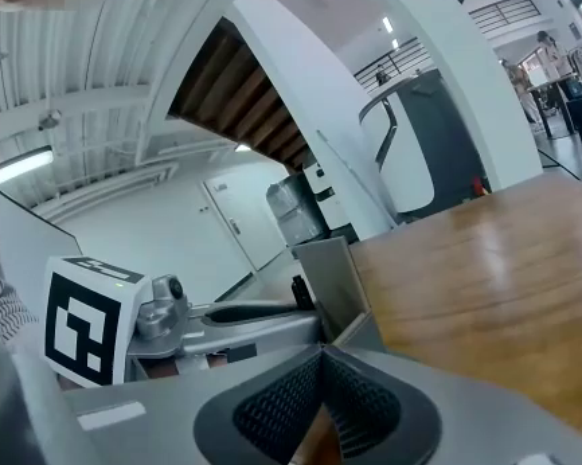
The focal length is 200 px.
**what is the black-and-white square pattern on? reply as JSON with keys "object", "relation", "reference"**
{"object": "black-and-white square pattern", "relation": "on", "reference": "white cube"}

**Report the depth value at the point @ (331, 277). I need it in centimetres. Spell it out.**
seventeen centimetres

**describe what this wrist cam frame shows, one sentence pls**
A tilted indoor view past dark textured gripper fingers, with a brown wooden surface on the right, a white cube with a black square pattern on the left, and a white-walled room behind.

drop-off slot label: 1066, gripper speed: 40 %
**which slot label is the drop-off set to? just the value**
1066

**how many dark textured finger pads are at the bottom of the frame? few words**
two pads

